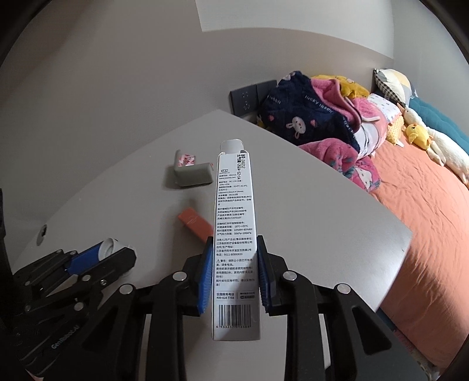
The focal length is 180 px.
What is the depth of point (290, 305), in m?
0.07
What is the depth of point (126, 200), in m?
0.27
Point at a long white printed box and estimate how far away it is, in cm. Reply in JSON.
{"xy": [235, 306], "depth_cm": 8.7}
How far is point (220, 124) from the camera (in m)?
0.38
